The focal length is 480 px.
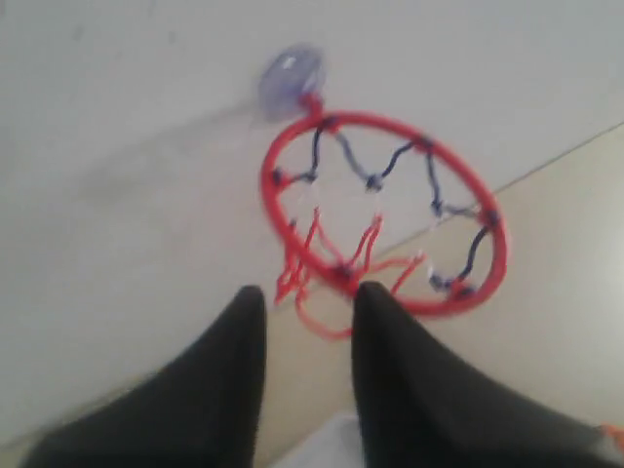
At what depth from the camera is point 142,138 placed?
0.190 meters

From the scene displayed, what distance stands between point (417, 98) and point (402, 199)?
11.1cm

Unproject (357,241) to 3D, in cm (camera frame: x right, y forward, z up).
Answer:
(3.9, 39.3, -2.4)

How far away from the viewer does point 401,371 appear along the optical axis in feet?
0.251

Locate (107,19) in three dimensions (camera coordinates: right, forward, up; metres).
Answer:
(-0.063, 0.150, 0.060)

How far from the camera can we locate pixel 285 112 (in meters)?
0.228

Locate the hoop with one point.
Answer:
(487, 254)

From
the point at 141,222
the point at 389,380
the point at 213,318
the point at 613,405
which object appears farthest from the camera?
the point at 613,405

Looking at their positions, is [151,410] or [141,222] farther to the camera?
[141,222]

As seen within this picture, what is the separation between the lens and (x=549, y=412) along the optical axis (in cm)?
6.3

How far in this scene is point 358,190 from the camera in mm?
324

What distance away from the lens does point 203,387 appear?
0.231ft

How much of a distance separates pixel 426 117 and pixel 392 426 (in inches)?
10.26

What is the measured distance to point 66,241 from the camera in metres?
0.204

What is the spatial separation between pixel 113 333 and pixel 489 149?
34.6 centimetres

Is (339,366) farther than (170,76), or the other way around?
(339,366)

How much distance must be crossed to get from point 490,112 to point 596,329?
0.817 feet

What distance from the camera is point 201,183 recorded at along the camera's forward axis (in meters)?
0.229
